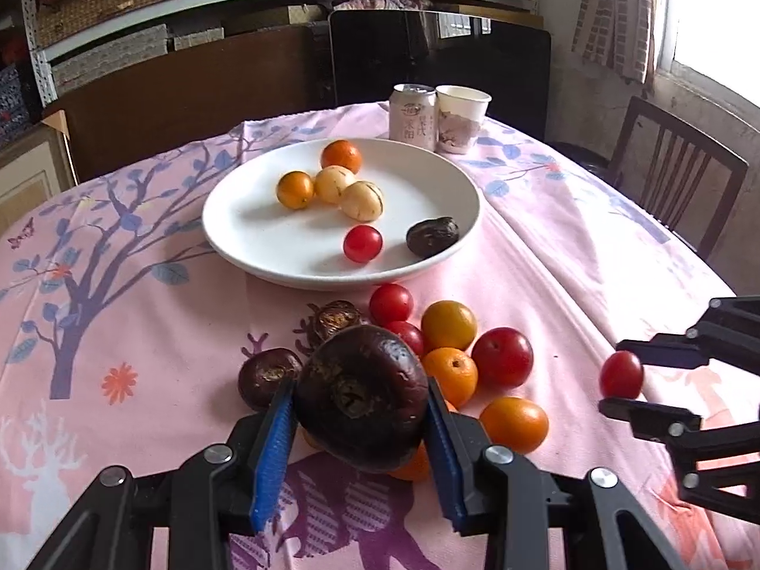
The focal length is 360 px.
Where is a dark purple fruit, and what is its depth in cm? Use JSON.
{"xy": [360, 392], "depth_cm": 10.2}
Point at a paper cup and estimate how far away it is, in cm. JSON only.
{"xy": [461, 106], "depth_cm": 39.6}
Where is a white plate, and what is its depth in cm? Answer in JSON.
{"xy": [295, 249], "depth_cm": 30.3}
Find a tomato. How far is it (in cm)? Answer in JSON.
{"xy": [620, 373], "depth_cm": 15.0}
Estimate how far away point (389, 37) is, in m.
0.916
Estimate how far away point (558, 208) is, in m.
0.348
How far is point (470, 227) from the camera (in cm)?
27.7
